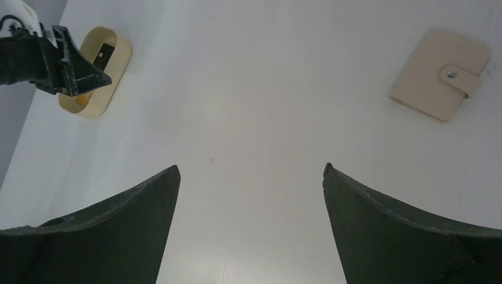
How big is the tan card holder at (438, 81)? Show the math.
Actual span: about 11.0 cm
Opposite edges: (425, 112), (457, 36)
Span in the image = sqrt((457 - 425)^2 + (112 - 36)^2) = 82 px
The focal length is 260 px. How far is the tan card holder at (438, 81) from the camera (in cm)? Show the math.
Distance = focal length * actual span / span in the image = 260 * 11.0 / 82 = 34.9 cm
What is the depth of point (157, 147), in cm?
46.7
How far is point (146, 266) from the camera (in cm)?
10.3
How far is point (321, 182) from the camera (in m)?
0.362
